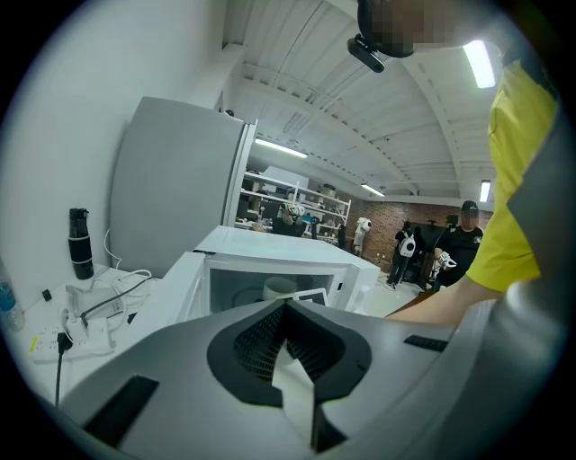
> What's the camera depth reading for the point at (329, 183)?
14.0ft
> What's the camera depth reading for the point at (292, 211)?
5.8ft
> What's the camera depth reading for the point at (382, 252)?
14.6ft
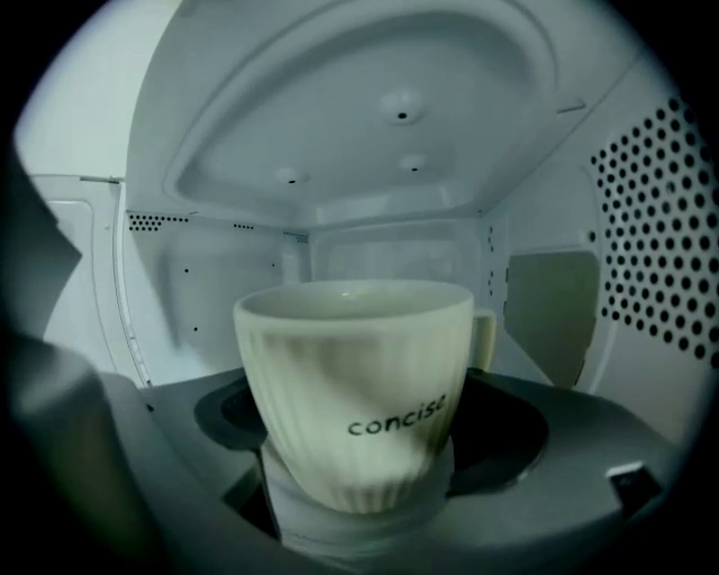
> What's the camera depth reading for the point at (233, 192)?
1.5ft
